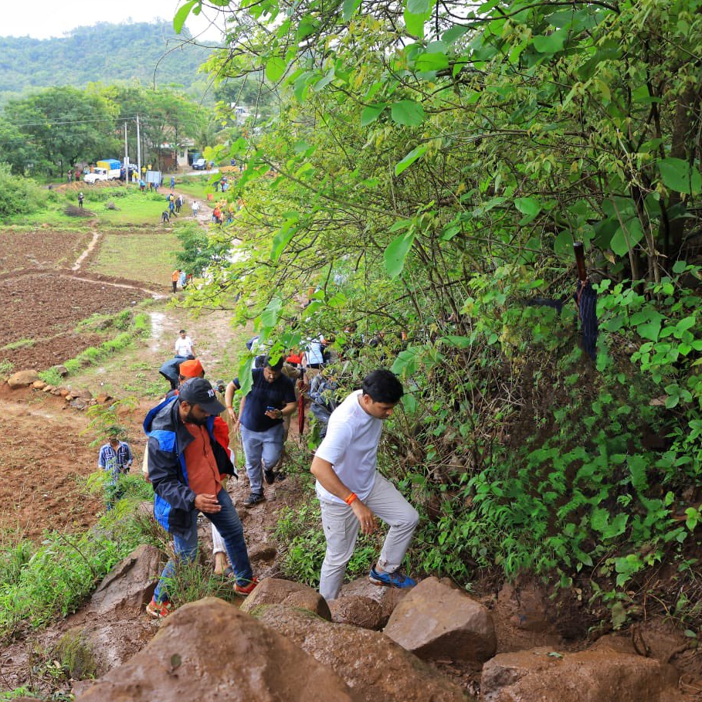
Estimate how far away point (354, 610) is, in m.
4.12
